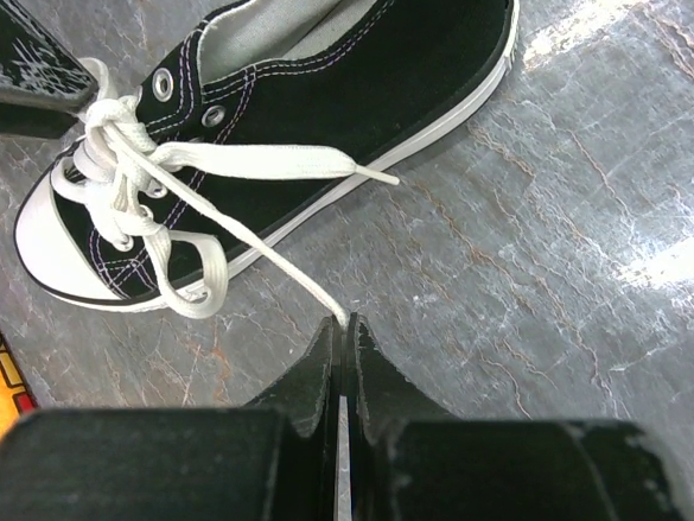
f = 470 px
Operator: Farther one, the surface at x=676, y=430 or the surface at x=254, y=315? Tell me briefly.
Robot: The surface at x=254, y=315, by depth.
Operator: Is the surface at x=594, y=147 out past 30 cm from the camera?
Robot: nope
Operator: Need the closer of the surface at x=392, y=337 and the surface at x=100, y=496 to the camera. Answer in a sentence.
Robot: The surface at x=100, y=496 is closer to the camera.
